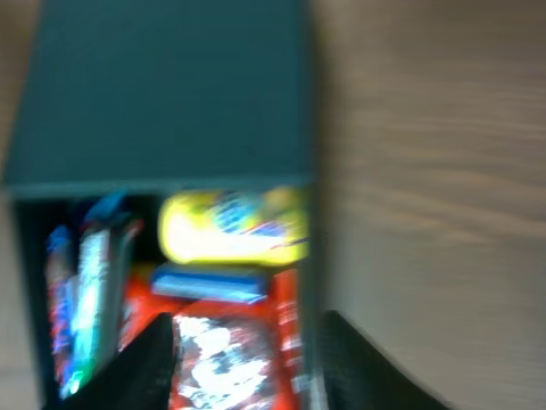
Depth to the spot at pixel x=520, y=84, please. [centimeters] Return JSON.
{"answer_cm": 26.4}
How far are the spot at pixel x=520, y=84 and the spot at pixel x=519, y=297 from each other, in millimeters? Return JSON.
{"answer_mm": 154}
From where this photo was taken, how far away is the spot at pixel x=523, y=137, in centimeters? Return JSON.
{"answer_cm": 26.9}
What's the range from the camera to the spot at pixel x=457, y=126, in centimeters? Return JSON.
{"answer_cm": 27.2}
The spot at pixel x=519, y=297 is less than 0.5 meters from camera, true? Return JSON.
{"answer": true}
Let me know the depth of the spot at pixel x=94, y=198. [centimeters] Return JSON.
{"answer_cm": 26.7}
